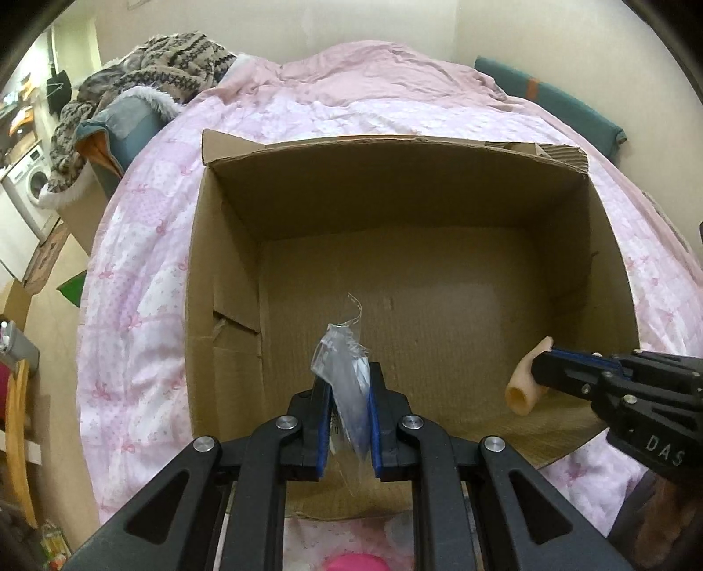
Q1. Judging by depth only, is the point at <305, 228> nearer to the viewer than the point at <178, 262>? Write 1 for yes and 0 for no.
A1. 1

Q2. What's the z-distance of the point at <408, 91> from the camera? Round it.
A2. about 0.79m

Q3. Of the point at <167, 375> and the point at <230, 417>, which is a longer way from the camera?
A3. the point at <167, 375>

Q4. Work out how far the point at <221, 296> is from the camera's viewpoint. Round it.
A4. about 0.14m

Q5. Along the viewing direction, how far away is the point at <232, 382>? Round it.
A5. about 0.14m

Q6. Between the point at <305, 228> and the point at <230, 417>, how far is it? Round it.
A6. about 0.15m

